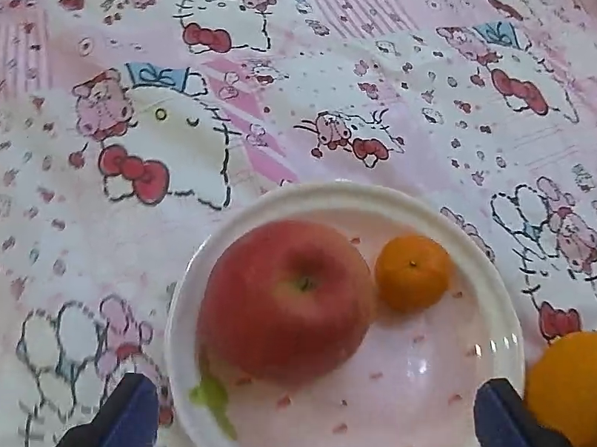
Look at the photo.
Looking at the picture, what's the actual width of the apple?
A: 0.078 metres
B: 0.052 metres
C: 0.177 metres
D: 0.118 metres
A
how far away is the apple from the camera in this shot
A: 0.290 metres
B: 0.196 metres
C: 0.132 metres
B
